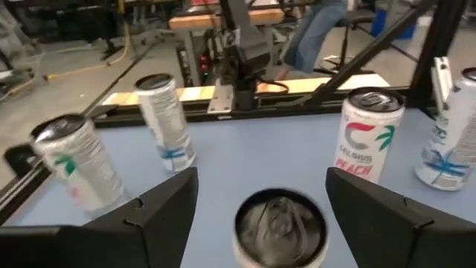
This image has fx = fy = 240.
To reach the white can at (x=161, y=105), the blue canned beverage at (x=443, y=168) would have to move horizontally in the image, toward the left.
The vertical direction in the picture that takes the blue canned beverage at (x=443, y=168) to the white can at (x=161, y=105) is up.
